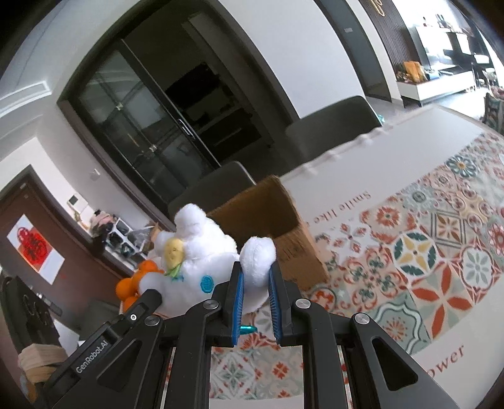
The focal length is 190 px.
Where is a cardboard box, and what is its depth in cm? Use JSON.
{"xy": [263, 210], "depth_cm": 38.3}
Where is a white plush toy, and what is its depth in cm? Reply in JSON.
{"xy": [197, 256], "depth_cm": 14.1}
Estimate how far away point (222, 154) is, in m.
3.325
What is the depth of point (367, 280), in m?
0.271
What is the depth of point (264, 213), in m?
0.387
